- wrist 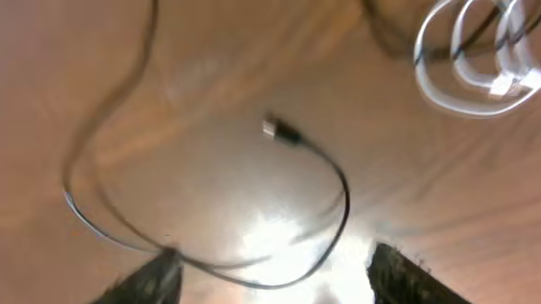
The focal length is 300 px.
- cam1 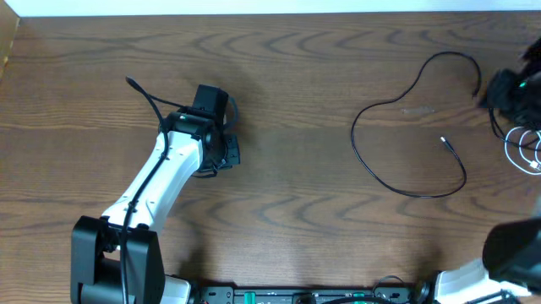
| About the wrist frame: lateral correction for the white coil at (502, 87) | right |
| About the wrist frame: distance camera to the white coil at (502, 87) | 28 cm |
